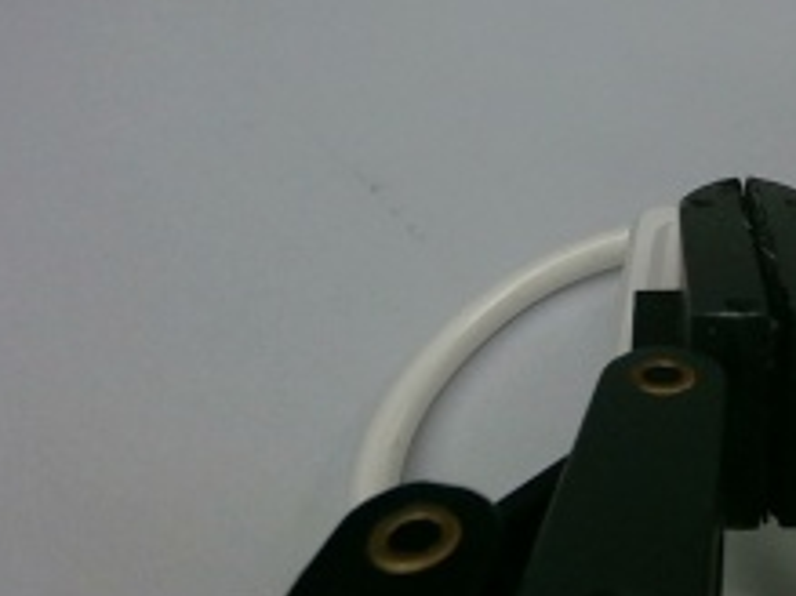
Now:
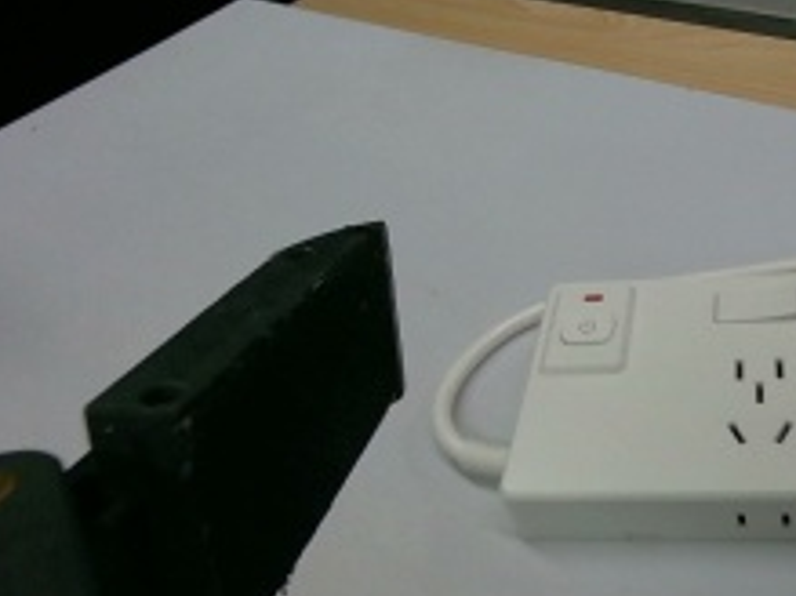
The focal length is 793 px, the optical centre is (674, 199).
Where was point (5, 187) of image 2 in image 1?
out of view
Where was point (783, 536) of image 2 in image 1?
out of view
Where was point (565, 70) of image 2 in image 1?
out of view
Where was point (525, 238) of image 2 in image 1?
[559, 87]
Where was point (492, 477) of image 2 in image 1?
out of view
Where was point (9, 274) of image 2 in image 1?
out of view
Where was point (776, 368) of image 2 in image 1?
out of view
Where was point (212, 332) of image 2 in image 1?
on the gripper
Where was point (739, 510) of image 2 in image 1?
out of view
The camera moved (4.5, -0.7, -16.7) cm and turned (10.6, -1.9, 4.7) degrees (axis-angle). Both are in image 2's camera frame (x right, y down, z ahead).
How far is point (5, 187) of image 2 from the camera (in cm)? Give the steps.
Match in image 1: out of view, so can't triangulate
Estimated depth ≈ 44.7 cm
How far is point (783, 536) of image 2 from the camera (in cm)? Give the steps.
Match in image 1: out of view, so can't triangulate
Estimated depth ≈ 22.9 cm
